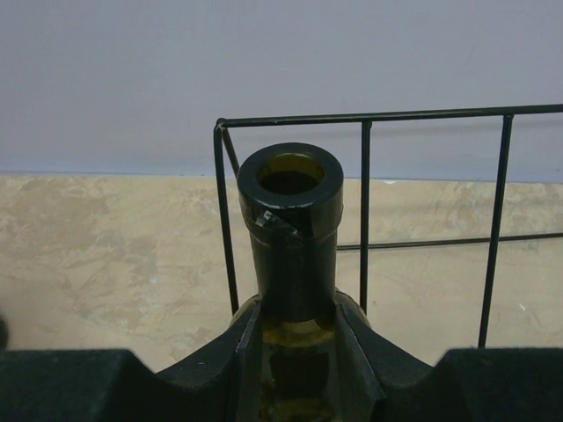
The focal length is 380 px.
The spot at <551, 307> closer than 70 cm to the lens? Yep
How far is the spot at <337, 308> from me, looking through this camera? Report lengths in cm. In this image, the depth of the spot at <337, 308> is roughly 13 cm.
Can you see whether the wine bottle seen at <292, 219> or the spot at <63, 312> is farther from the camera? Depth comparison of the wine bottle seen at <292, 219> and the spot at <63, 312>: the farther is the spot at <63, 312>.
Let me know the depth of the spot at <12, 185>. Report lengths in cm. The distance from the camera to the spot at <12, 185> is 46 cm.
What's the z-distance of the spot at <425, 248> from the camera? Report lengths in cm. Looking through the camera, the spot at <425, 248> is about 39 cm away.
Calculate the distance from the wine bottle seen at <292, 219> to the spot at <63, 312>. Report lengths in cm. Straight-line distance, the wine bottle seen at <292, 219> to the spot at <63, 312>: 38 cm.
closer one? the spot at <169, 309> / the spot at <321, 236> For the spot at <169, 309> versus the spot at <321, 236>, closer to the camera is the spot at <321, 236>.
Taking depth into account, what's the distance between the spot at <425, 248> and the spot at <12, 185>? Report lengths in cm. The distance separating the spot at <425, 248> and the spot at <12, 185> is roughly 48 cm.
